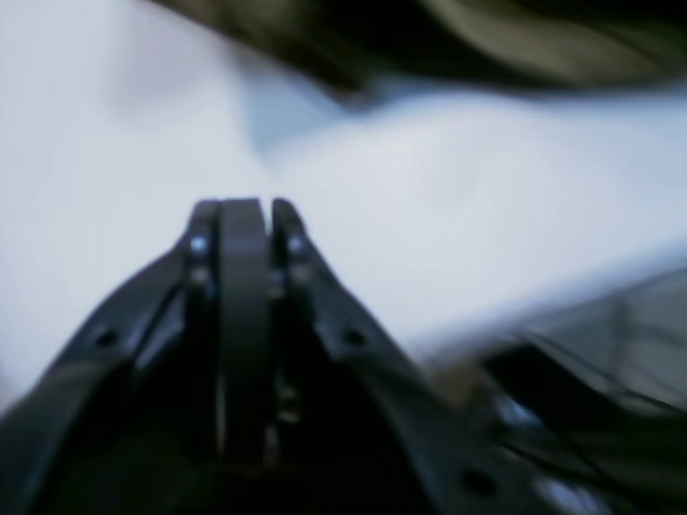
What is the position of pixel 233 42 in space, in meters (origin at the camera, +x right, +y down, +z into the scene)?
(-0.038, -0.072, 0.211)

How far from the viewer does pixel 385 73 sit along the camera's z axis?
0.207 metres

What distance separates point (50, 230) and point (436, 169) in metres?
0.126

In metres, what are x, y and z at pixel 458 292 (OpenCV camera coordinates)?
(0.031, 0.010, 0.189)

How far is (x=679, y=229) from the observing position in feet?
0.633

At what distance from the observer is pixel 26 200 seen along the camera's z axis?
0.663 feet

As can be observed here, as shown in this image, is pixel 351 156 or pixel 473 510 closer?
pixel 473 510

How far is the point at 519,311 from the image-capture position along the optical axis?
0.187 metres

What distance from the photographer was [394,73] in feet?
0.677

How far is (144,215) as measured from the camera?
19.8 centimetres

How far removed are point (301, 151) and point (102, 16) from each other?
3.62 inches

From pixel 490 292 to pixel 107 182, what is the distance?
125 mm

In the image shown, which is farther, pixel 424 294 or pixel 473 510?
pixel 424 294

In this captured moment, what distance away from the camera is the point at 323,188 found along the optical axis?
198mm

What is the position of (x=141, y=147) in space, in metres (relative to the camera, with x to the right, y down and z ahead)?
(-0.068, -0.037, 0.204)

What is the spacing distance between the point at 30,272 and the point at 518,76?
167 mm

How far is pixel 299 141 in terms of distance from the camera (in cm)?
20.1

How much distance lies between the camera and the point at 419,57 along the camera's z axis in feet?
0.679
